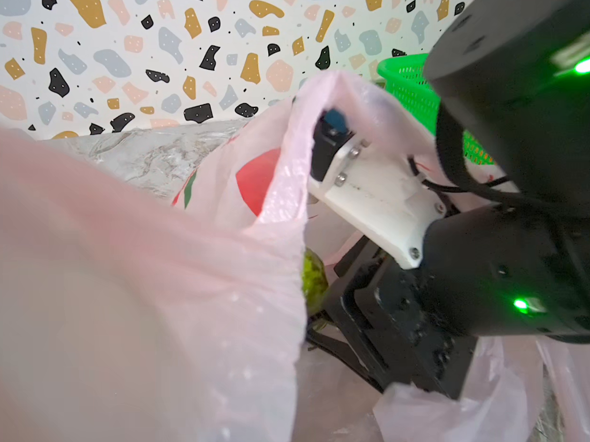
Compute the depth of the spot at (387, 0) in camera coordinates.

65.5 centimeters

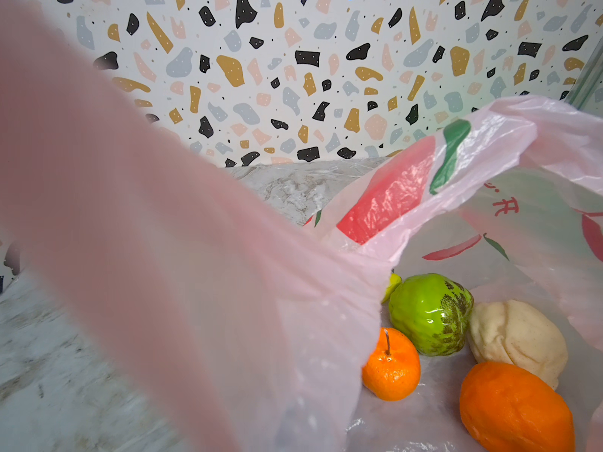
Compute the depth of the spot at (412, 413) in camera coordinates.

23.4 centimeters

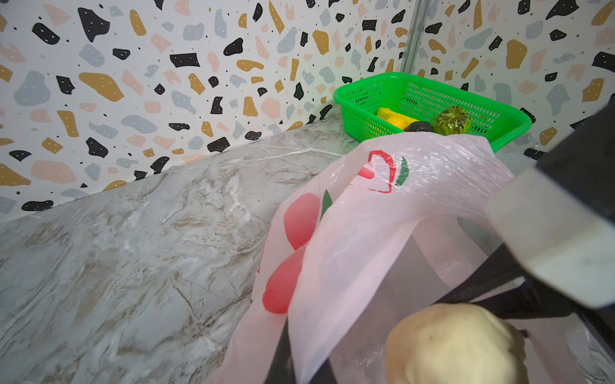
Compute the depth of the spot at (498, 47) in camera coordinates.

53.4 centimeters

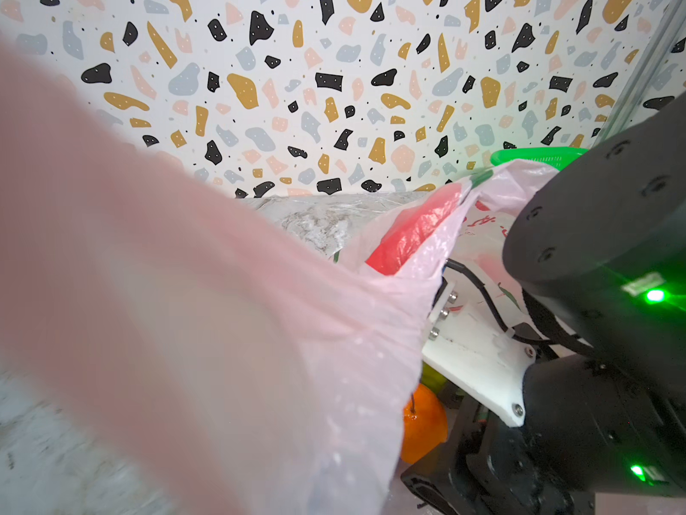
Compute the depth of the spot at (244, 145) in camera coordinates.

58.2 centimeters

